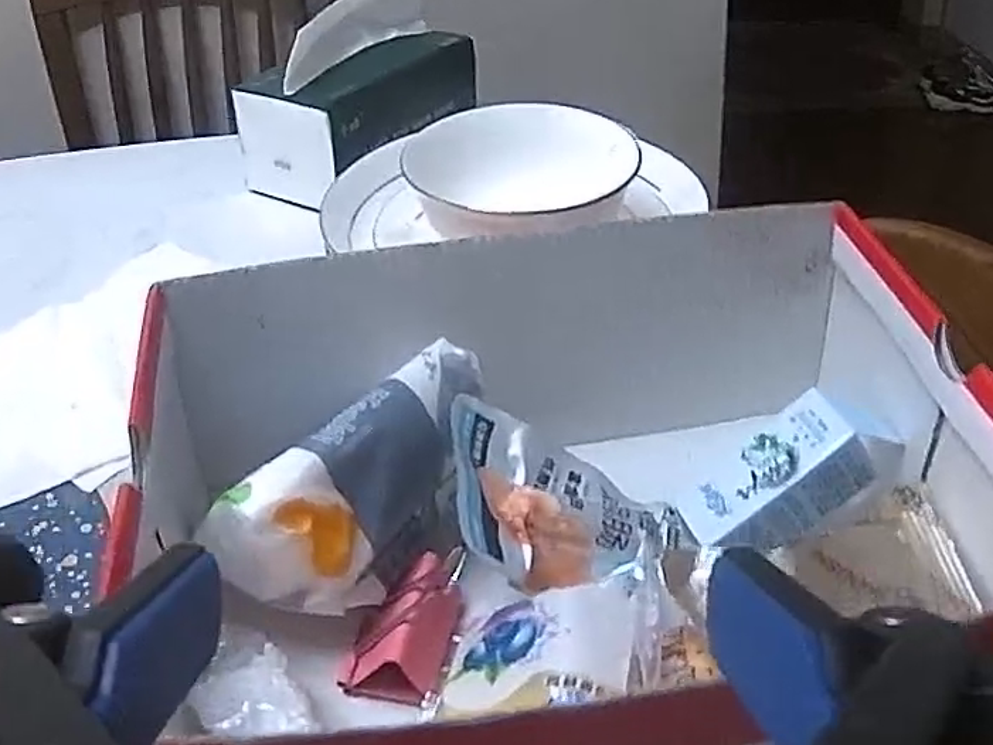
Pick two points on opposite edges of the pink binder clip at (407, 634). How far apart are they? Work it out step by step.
Actual size ≈ 5.7 cm
Edges: (380, 700), (441, 554)
Size in the image = √((441 − 380)² + (700 − 554)²) = 158 px
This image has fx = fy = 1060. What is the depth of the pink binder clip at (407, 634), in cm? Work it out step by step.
Distance from the camera = focal length × actual size ÷ size in the image = 1060 × 5.7 ÷ 158 = 38.2 cm
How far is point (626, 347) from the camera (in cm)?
43.7
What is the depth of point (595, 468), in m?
0.405
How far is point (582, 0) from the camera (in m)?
1.386
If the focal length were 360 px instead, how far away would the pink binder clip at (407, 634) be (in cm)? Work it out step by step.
Distance from the camera = focal length × actual size ÷ size in the image = 360 × 5.7 ÷ 158 = 13.0 cm
